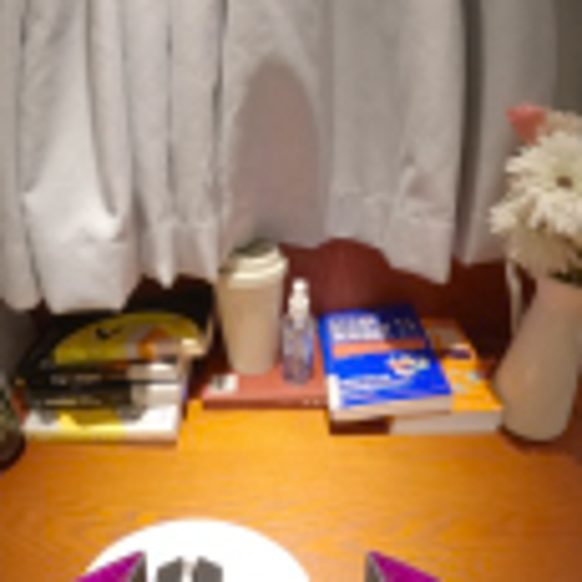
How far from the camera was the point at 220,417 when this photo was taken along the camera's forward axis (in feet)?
1.767

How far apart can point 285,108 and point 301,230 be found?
0.544 ft

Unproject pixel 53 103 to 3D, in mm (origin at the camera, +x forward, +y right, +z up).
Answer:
(354, -217, 195)

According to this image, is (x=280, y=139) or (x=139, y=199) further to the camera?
(x=280, y=139)

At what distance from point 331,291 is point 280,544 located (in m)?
0.380

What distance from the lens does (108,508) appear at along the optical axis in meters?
0.405

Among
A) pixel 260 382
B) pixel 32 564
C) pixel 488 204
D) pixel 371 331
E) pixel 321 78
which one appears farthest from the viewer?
pixel 371 331

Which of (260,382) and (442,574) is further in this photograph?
(260,382)

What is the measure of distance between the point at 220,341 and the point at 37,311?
321 mm

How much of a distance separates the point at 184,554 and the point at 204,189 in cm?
35.4

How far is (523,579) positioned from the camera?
32.1 cm

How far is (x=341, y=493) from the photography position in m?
0.432

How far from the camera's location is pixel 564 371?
0.461m

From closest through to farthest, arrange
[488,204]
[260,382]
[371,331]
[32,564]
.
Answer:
[32,564] → [488,204] → [260,382] → [371,331]

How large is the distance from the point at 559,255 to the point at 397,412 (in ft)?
0.844

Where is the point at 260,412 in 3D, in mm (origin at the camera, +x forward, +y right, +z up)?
(548, -38, -153)

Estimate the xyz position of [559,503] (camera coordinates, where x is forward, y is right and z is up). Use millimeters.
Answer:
(401, 323, -223)

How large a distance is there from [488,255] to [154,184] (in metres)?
0.410

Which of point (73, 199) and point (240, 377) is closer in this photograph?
point (73, 199)

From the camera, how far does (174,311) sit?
602 millimetres

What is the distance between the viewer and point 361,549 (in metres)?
0.369

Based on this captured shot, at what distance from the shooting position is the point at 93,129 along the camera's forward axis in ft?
1.214

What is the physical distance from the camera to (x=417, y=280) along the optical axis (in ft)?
2.166
